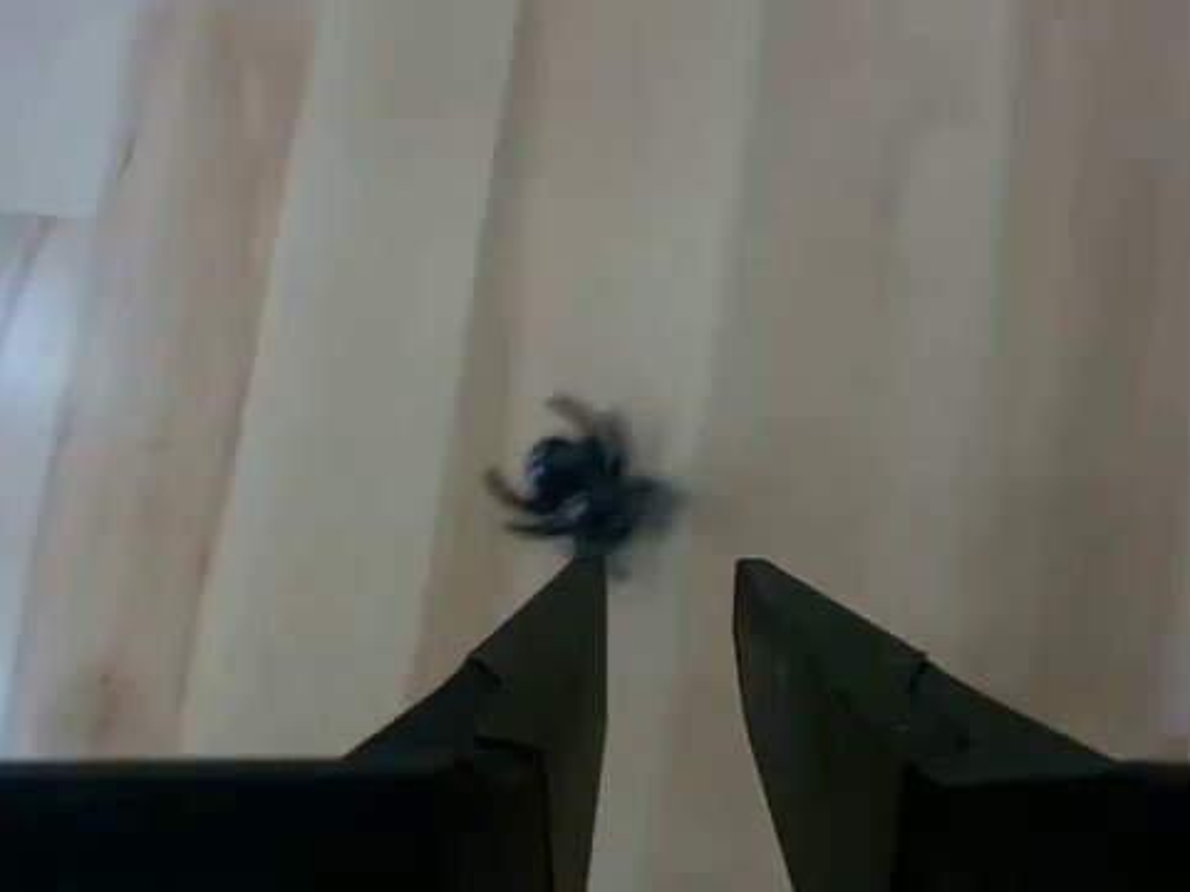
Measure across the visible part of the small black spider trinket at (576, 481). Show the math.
Actual span ≈ 2.6 cm
Edge pixels: (533, 444), (644, 540)
Apparent span = √((644 - 533)² + (540 - 444)²) = 147 px
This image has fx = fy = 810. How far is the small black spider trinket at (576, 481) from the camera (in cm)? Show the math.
Distance = focal length · actual span / apparent span = 810 · 2.6 / 147 = 14.3 cm
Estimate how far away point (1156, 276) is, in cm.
12.9
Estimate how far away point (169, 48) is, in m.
0.17
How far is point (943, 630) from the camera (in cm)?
13.1
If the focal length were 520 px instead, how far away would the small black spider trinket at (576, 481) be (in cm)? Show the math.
Distance = focal length · actual span / apparent span = 520 · 2.6 / 147 = 9.2 cm
